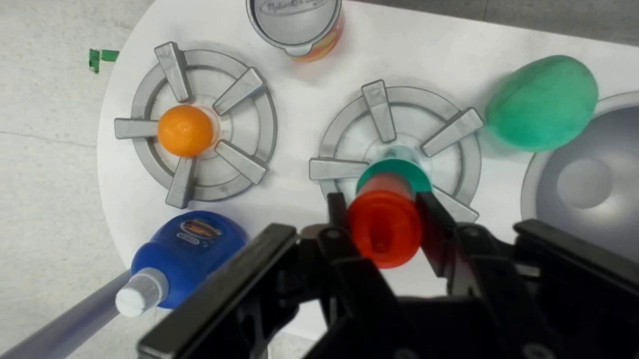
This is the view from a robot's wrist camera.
Question: gripper aperture needed for the green ball at x=540, y=108, in inches? Use a full sentence.
Answer: For the green ball at x=540, y=108, the width is 2.4 in.

Question: Estimate the distance between the camera and the can at x=298, y=25. I need it in inches. Use a full sentence.
Answer: The can at x=298, y=25 sits 10.4 in from the camera.

Question: Tell me how far into the scene the green ball at x=540, y=108 sits, measured from the camera. I need it in inches. Use a full sentence.
Answer: The green ball at x=540, y=108 appears at a camera distance of 9.5 in.

